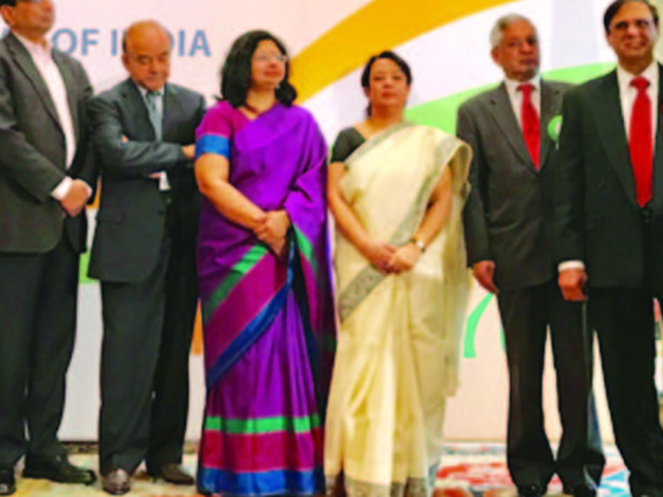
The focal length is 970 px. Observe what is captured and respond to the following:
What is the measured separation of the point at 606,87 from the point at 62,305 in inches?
75.3

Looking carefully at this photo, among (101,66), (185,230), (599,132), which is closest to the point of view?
(599,132)

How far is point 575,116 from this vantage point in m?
2.92

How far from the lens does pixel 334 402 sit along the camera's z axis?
9.96 ft

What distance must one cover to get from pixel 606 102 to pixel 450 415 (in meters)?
1.78

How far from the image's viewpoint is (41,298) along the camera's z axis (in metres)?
3.31

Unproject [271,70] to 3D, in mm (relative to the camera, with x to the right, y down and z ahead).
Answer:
(-197, -578, 3157)

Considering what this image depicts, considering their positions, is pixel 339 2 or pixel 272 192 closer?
pixel 272 192

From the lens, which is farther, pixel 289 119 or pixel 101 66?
pixel 101 66

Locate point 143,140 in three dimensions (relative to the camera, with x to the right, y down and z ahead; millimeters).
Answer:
(-649, -372, 3333)

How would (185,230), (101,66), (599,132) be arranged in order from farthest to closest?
(101,66) > (185,230) > (599,132)

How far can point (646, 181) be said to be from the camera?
9.16 feet

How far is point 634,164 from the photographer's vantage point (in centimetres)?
281

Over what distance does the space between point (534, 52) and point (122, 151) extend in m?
1.41

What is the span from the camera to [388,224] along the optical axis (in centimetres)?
306

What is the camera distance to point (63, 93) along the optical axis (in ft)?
11.0

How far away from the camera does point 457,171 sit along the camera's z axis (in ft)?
10.3

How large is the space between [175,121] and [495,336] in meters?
1.71

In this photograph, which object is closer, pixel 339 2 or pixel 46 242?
pixel 46 242

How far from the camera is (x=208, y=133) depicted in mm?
3149

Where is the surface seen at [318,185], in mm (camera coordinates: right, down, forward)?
(-43, -208, 3209)

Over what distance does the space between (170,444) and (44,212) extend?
36.4 inches

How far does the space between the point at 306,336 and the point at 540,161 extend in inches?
37.8
